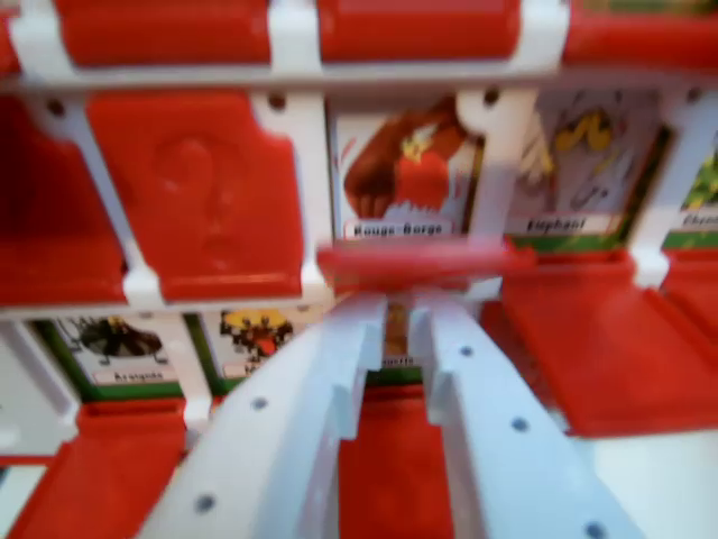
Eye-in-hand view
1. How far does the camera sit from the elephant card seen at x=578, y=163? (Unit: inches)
2.7
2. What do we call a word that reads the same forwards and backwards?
A palindrome
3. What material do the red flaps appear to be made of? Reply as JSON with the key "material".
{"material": "plastic"}
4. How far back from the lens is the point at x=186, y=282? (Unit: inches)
2.7
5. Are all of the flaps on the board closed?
No, several flaps are open and show the cards behind them.
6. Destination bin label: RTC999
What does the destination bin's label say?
RTC999
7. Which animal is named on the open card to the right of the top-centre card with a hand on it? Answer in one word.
Elephant
